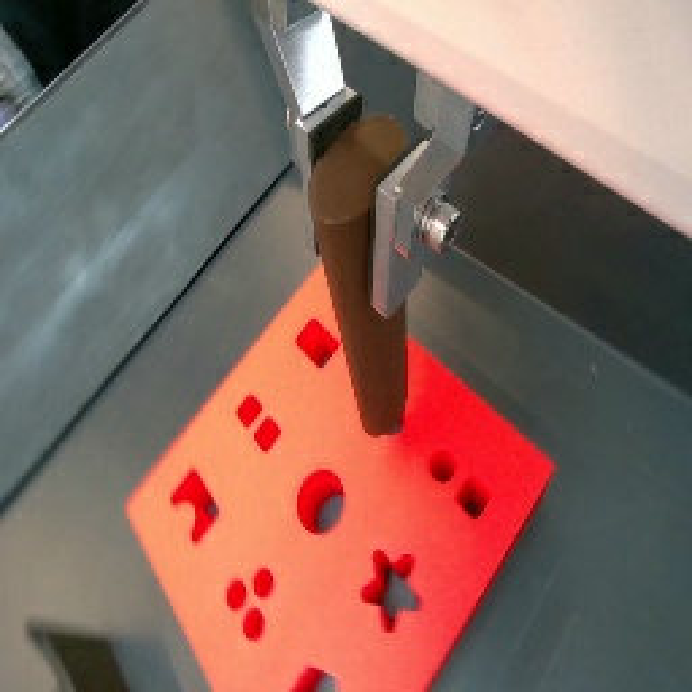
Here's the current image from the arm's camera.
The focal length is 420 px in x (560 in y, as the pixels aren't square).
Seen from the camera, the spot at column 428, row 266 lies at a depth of 419mm.
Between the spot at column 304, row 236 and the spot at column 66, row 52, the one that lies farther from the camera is the spot at column 66, row 52.
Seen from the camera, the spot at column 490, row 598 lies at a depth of 296mm.
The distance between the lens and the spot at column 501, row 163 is 348mm.
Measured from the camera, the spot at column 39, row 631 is 292mm away.
